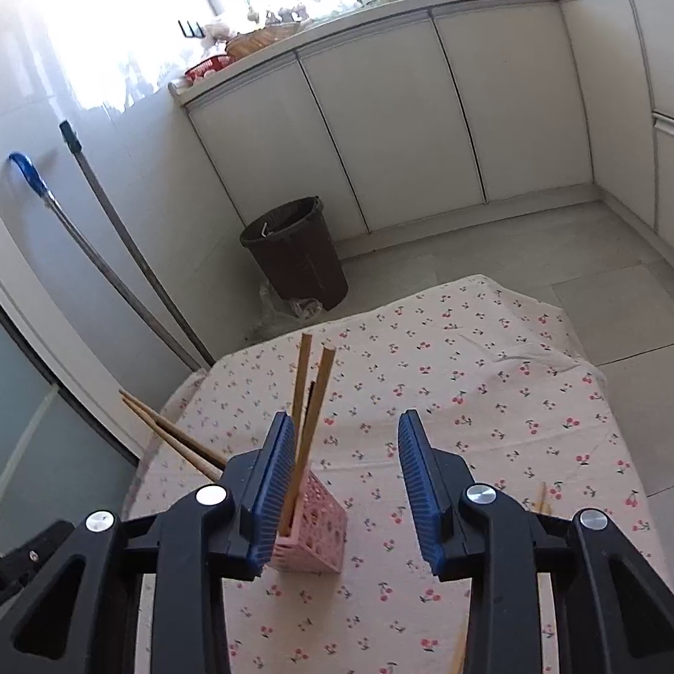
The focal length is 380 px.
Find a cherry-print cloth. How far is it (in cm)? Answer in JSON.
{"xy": [499, 383], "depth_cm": 39.4}
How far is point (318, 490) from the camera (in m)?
0.31
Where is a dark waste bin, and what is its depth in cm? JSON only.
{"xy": [291, 244], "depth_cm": 97.7}
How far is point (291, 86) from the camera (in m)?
0.94
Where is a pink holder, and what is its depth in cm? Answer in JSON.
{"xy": [315, 541], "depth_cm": 27.5}
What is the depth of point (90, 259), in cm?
55.6
